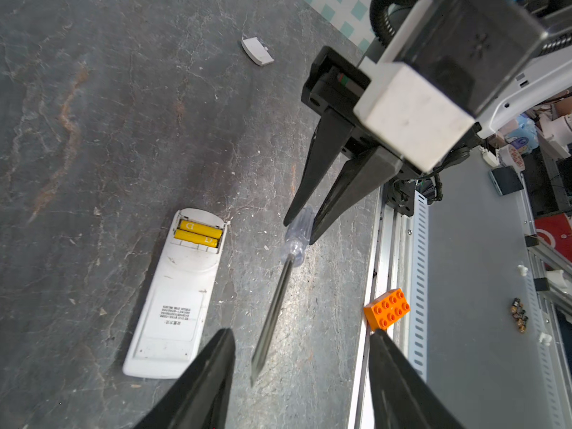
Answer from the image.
### At what distance from the camera does the surface at (314, 99) appear? Use a full sentence.
The surface at (314, 99) lies at roughly 15.4 cm from the camera.

### Give me the range from the camera to the surface at (430, 24). Use a full sentence.
The surface at (430, 24) sits 6.6 cm from the camera.

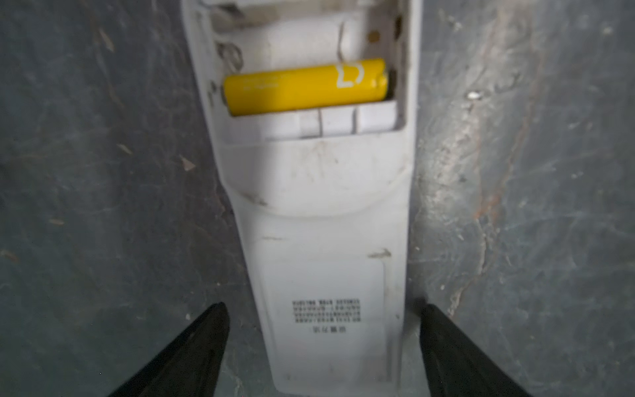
### At what distance from the camera does the surface at (202, 383) appear? Use a full sentence.
The surface at (202, 383) lies at roughly 8.0 cm from the camera.

### Give me the range from the camera to the surface at (173, 264). Use a full sentence.
The surface at (173, 264) sits 10.2 cm from the camera.

